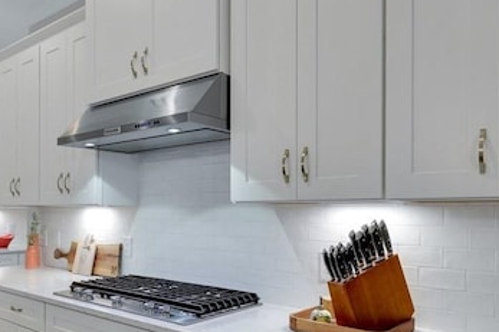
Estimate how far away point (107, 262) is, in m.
2.984
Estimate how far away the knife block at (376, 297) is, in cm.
156.9
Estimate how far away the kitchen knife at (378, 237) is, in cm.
162.5
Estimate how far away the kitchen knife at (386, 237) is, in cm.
163.7
